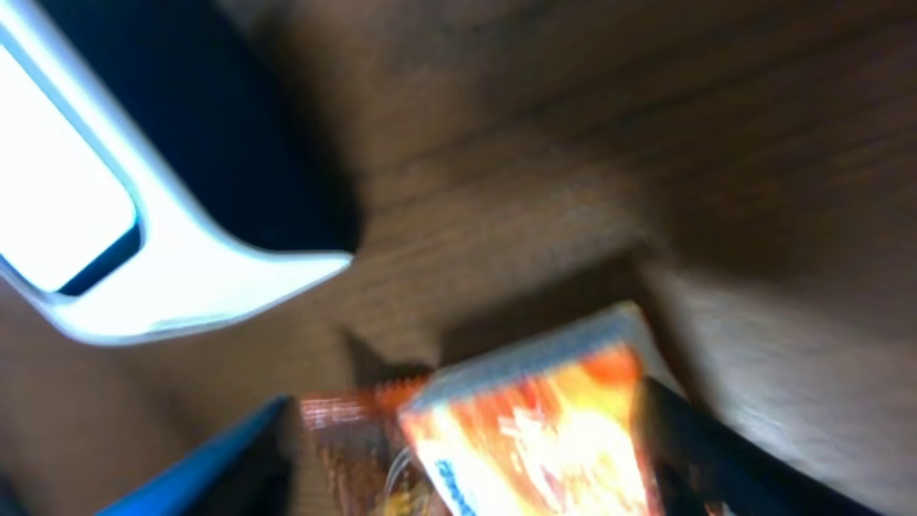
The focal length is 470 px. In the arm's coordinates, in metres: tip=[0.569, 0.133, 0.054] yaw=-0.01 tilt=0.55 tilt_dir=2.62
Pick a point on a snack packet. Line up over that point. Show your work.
Snack packet: pixel (517, 422)
Going straight down, the gripper lands at: (502, 379)
Offset right in the image ~ 0.004 m
Offset up in the image ~ -0.010 m
Image right, in the arm's axes = (cos(yaw), sin(yaw)) = (cos(-0.01), sin(-0.01)) = (1.000, -0.010)
Image up, in the arm's axes = (-sin(yaw), cos(yaw)) = (0.010, 1.000)
Move = offset right * image right + offset up * image up = 0.004 * (1.000, -0.010) + (-0.010) * (0.010, 1.000) = (0.004, -0.010) m
Target = tip + move = (0.569, 0.133) + (0.004, -0.010) = (0.573, 0.123) m
Distance to move = sqrt(0.004**2 + (-0.010)**2) = 0.011 m
Already lined up (within 0.02 m)? 0.011 < 0.02, so yes
